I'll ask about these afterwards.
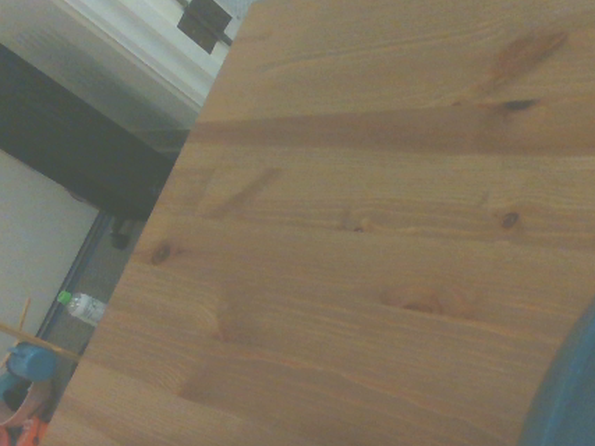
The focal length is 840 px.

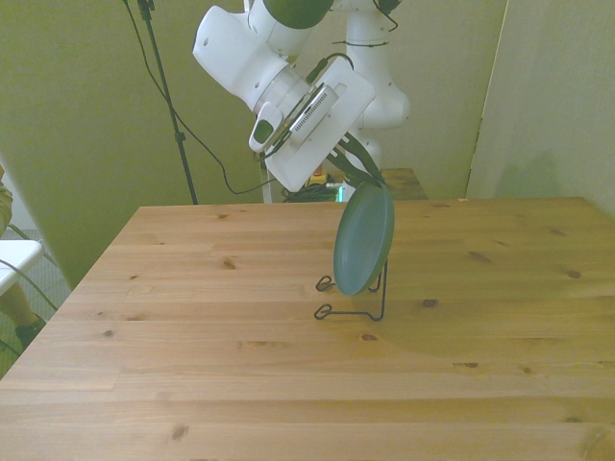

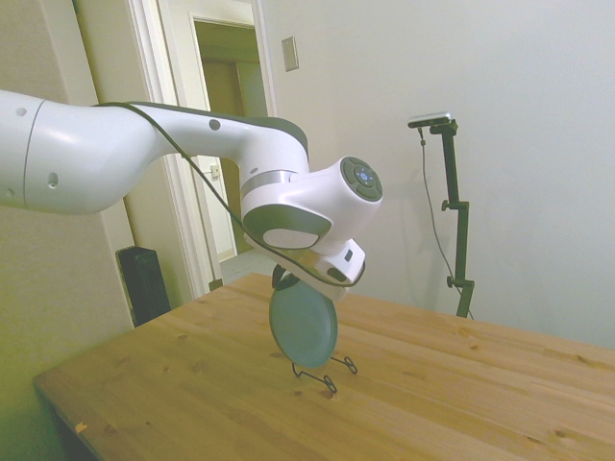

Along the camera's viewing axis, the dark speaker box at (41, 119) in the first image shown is 7.1 ft out.
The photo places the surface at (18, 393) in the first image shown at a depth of 7.8 ft.
